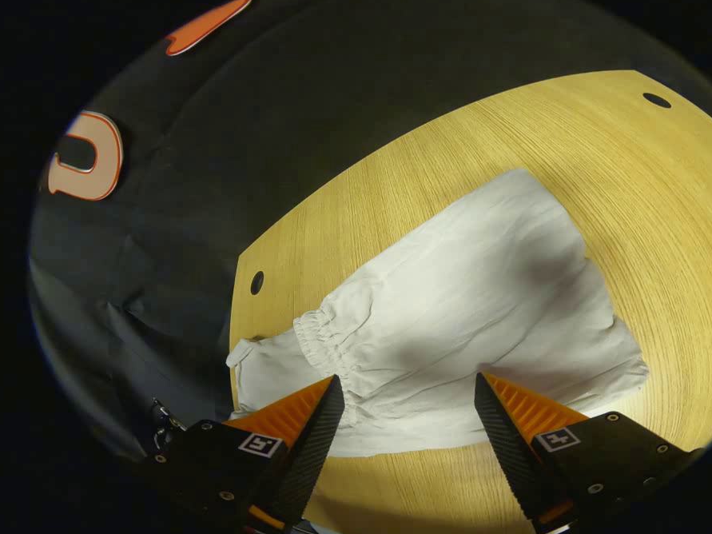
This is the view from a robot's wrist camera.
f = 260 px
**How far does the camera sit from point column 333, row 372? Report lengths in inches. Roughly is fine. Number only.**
10

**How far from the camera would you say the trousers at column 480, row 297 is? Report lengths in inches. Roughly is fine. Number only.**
7

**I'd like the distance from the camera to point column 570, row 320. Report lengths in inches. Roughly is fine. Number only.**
5

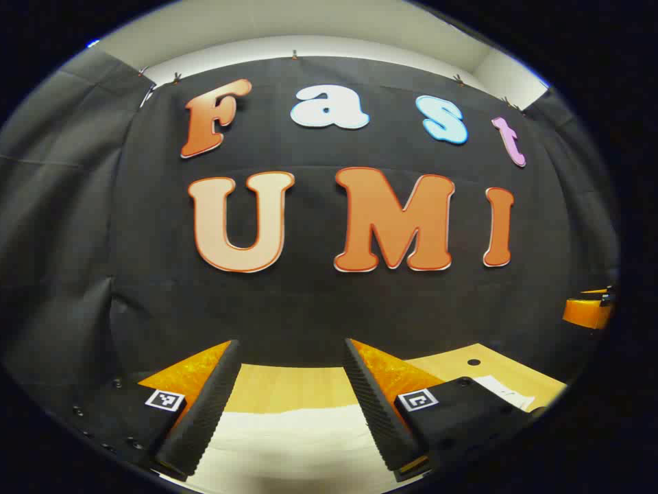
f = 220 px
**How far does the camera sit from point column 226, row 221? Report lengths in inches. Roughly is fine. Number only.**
23

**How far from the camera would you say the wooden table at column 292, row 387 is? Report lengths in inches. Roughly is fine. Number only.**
20

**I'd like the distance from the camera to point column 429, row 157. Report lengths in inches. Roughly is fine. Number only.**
23

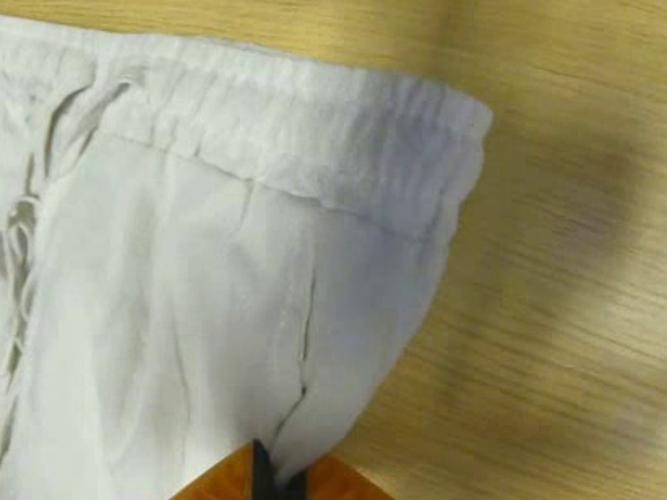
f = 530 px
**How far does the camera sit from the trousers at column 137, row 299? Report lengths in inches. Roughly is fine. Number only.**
7

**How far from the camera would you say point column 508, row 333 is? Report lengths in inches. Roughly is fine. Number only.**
5

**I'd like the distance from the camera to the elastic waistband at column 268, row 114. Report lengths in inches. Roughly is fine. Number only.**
6

